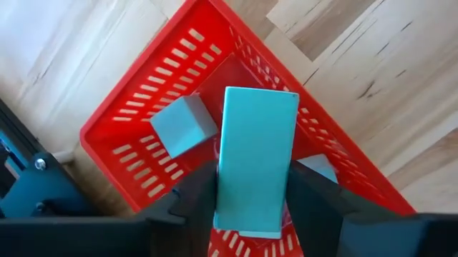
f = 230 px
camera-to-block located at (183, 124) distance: 144 mm
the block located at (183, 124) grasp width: 36 mm
